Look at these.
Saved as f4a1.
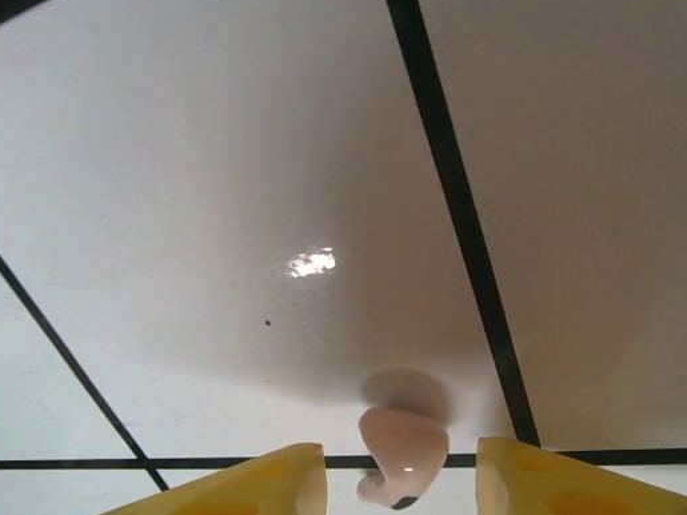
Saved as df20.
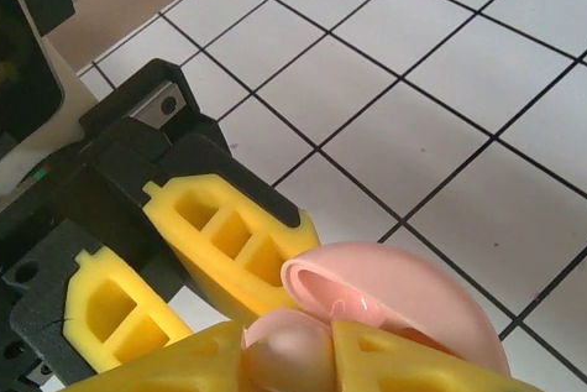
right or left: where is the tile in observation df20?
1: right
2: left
1
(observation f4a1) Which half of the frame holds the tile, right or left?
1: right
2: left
2
